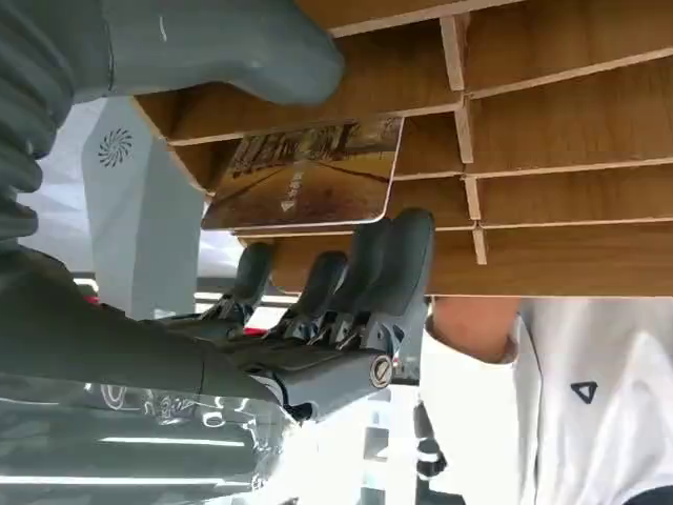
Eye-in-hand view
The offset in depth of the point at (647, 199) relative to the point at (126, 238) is -104.9 cm.
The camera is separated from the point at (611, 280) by 17.1 cm.
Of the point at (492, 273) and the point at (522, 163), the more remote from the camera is the point at (492, 273).
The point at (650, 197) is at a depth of 14.6 cm.
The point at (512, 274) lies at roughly 18.6 cm from the camera.
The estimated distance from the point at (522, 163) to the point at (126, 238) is 121.9 cm.
